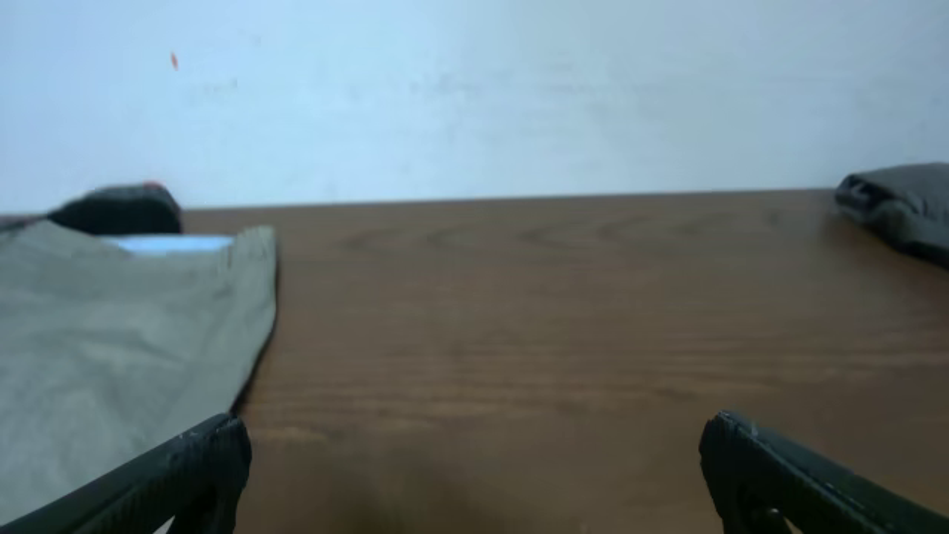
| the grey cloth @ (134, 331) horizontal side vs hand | left |
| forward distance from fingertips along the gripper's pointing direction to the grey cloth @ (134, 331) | 22 centimetres |
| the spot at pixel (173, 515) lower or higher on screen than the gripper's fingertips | lower |
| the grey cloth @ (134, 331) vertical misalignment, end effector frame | down: 12 centimetres |
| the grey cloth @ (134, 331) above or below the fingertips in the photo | above |
